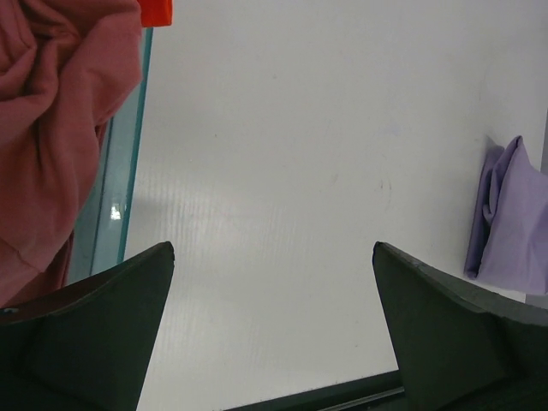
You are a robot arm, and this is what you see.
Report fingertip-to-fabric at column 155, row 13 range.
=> 119 mm
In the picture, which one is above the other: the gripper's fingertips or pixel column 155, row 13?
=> pixel column 155, row 13
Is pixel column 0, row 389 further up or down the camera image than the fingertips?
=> down
